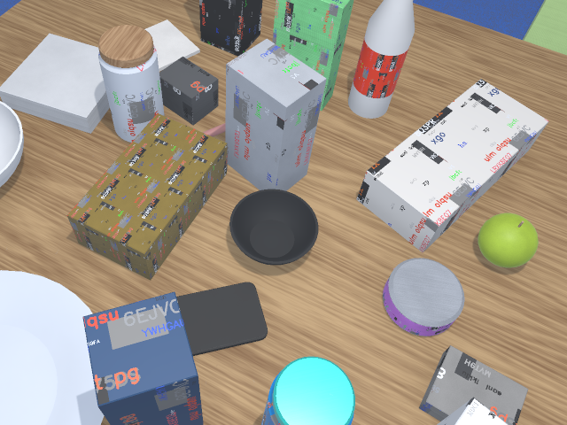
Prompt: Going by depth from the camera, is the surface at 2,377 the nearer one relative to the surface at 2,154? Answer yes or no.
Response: yes

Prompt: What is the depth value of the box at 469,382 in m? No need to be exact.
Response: 0.57 metres

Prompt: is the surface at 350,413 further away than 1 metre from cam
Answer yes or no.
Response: no

